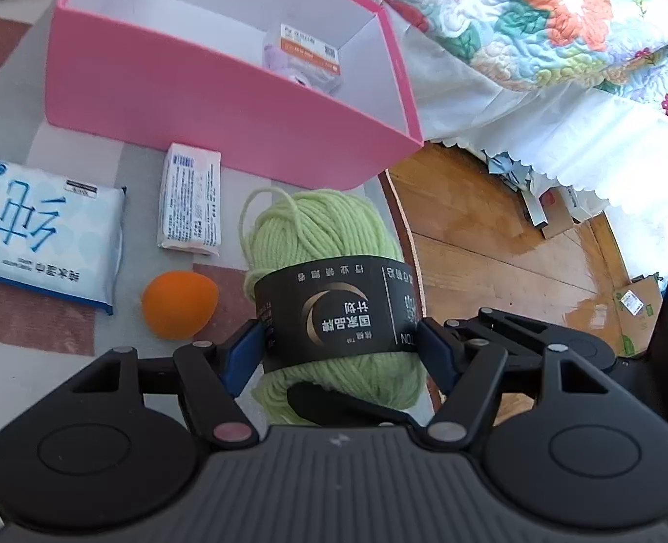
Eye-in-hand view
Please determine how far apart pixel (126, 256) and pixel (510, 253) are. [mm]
My estimate is 629 millimetres.
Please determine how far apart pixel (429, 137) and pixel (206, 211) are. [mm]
My estimate is 377 millimetres.
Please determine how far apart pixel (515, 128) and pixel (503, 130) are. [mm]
My estimate is 25 millimetres.
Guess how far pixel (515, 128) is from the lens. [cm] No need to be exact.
Roughly 57 centimetres from the viewpoint.
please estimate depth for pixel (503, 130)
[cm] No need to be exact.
That's 58 centimetres.
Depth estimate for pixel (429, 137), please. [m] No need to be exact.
0.49 metres, roughly.
